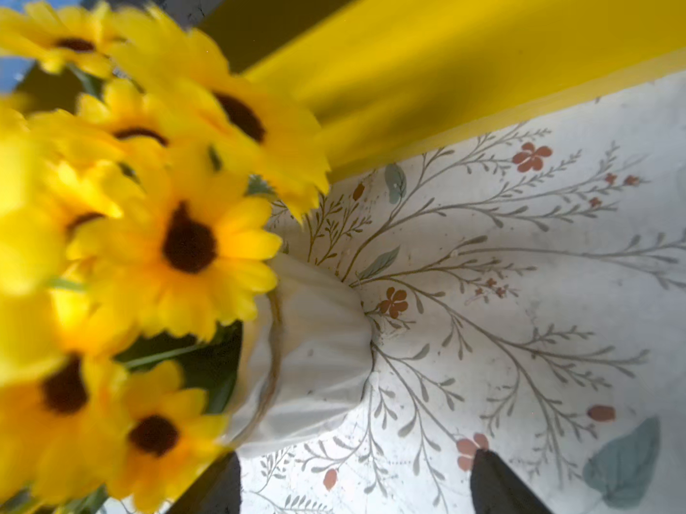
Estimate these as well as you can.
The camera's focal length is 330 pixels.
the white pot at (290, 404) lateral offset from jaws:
Left 3 centimetres.
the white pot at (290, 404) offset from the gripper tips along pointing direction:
3 centimetres.
